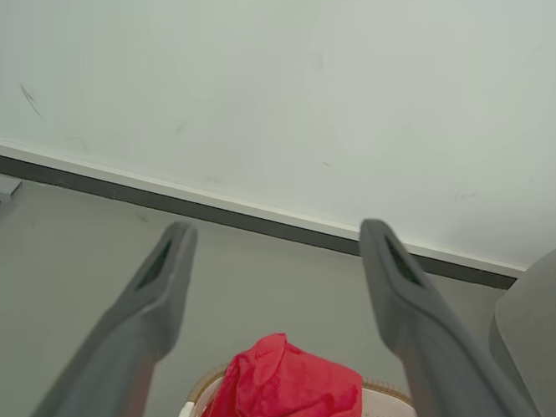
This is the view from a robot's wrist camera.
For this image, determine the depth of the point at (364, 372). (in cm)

Close to 68.0 cm.

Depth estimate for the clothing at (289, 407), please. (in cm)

Its depth is about 44.2 cm.

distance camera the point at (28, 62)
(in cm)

That's 67.0 cm.

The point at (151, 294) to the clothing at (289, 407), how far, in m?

About 0.410 m.

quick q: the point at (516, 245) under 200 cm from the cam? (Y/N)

Y

